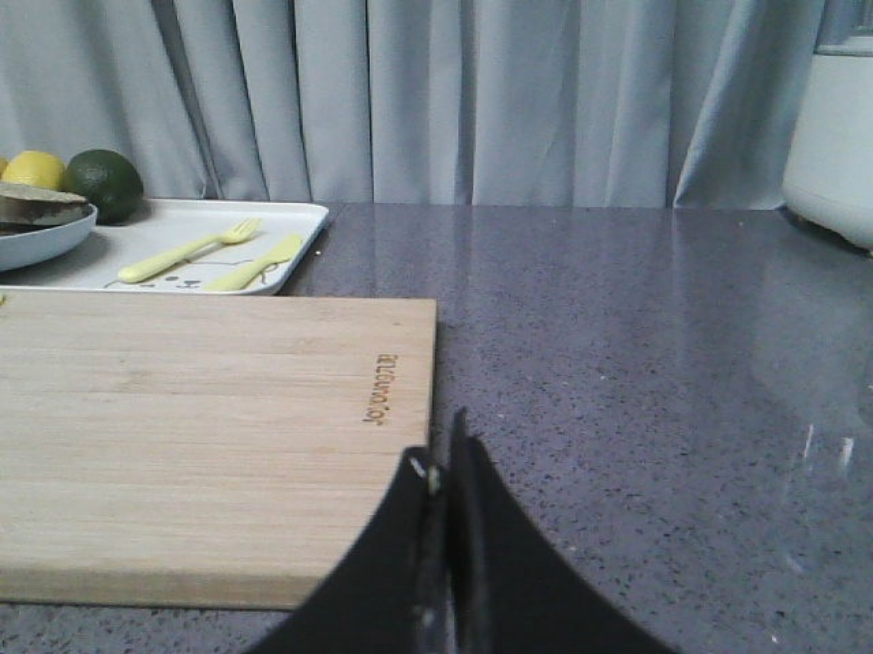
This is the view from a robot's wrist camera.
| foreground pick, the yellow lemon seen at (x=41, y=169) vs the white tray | white tray |
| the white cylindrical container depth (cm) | 59.4 |
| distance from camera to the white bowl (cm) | 48.9 |
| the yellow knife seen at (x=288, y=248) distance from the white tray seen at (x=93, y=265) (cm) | 15.0 |
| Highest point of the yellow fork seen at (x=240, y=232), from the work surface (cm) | 1.6 |
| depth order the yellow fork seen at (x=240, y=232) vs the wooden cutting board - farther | yellow fork |
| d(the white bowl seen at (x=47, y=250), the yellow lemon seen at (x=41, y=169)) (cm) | 20.0 |
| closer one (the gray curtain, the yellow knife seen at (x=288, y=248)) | yellow knife |
